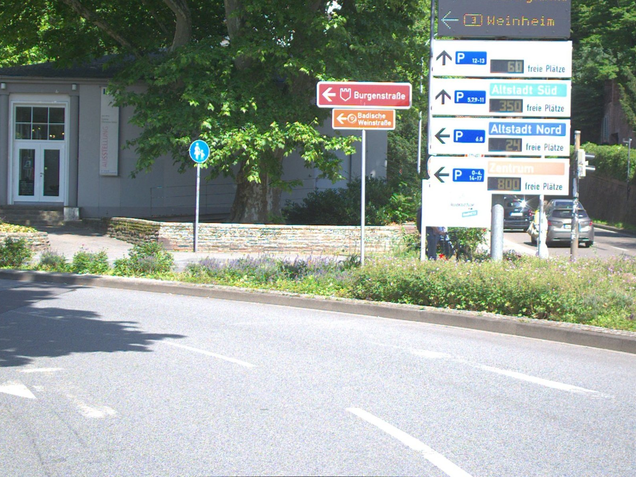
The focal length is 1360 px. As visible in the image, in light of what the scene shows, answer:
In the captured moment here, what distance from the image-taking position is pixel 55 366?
13.3 m

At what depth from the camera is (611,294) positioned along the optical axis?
1711cm

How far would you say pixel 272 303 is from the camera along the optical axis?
21.2m

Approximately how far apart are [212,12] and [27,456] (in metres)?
38.9

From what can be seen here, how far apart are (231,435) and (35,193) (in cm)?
4027

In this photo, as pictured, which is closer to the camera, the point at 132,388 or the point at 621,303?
the point at 132,388

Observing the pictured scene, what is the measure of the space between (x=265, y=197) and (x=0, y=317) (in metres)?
25.1

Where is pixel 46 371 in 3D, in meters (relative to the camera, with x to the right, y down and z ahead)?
(-2.57, 1.25, 12.88)

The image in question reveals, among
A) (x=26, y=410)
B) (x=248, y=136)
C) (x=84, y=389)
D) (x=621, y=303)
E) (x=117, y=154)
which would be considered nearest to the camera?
(x=26, y=410)

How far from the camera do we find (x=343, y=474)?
7885mm

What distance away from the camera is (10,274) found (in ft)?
86.9

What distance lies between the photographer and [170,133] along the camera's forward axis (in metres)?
40.8

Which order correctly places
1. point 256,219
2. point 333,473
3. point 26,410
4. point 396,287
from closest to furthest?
1. point 333,473
2. point 26,410
3. point 396,287
4. point 256,219

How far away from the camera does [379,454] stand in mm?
8482

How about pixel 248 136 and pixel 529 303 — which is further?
pixel 248 136

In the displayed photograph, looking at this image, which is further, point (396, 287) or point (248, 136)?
point (248, 136)

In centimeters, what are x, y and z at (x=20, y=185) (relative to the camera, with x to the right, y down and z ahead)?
(-1054, -188, 4804)

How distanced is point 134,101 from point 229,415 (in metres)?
32.8

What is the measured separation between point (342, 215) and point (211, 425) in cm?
3366

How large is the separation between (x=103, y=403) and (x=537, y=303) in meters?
7.99

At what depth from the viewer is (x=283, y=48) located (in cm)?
3984

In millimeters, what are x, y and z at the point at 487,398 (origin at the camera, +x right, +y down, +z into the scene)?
(1388, 1300, 11190)

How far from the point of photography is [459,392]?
37.6 feet
